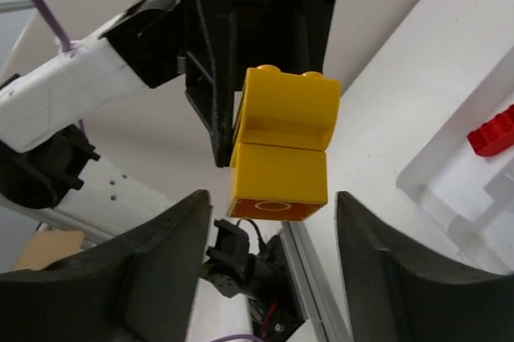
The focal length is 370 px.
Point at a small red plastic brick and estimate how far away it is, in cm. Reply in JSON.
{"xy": [512, 125], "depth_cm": 37.7}
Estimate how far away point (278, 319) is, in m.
0.538
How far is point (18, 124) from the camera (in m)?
0.360
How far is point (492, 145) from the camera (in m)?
0.388
